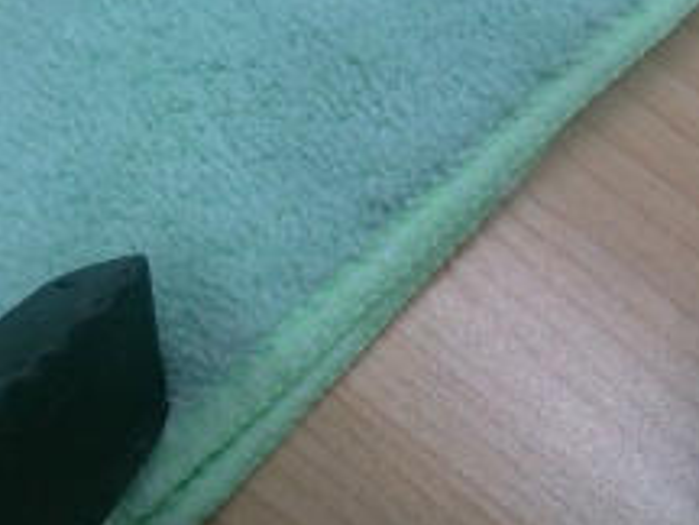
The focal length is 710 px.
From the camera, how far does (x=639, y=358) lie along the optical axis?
0.321 feet

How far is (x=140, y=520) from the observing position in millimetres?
88

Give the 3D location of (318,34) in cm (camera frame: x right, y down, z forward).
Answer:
(-0.5, -3.9, 12.0)

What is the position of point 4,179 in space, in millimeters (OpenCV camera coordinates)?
(-48, -12, 104)

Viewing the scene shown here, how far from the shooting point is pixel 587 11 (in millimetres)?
115

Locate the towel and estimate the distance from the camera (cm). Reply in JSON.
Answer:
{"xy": [140, 85], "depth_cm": 11.4}

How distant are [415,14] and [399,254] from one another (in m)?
0.05

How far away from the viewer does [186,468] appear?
3.52 inches

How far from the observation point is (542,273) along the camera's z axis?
0.10 m

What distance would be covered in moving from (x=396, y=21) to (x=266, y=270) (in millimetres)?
53

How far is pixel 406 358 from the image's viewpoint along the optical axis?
102mm

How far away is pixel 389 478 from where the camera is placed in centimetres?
9.6

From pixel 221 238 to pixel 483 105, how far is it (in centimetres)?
4.7

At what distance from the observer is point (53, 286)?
0.267 ft

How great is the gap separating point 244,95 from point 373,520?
0.227 feet
